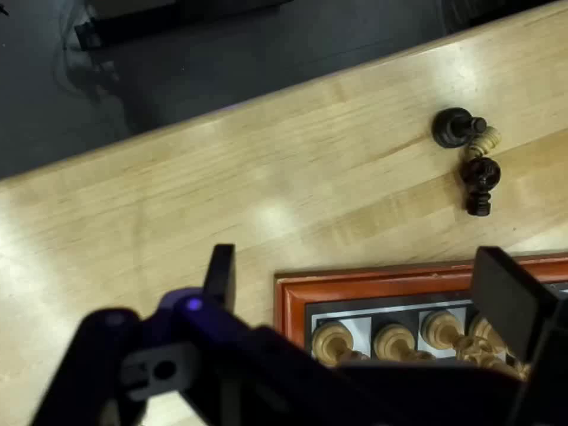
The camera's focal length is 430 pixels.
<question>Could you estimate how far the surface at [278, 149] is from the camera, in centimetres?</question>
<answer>30.7 centimetres</answer>
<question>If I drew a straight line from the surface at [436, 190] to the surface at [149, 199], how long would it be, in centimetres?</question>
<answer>21.5 centimetres</answer>
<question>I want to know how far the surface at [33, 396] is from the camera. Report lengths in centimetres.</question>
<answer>29.2 centimetres</answer>
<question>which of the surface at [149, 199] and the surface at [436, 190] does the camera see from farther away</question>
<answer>the surface at [436, 190]</answer>
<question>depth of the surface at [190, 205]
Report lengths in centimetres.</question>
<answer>29.8 centimetres</answer>
